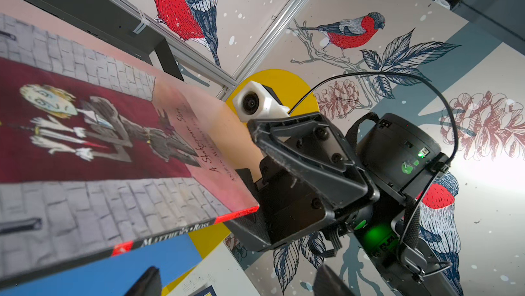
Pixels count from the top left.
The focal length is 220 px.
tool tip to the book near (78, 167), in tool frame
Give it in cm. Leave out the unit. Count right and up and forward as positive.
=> -6.5, 4.1, 1.8
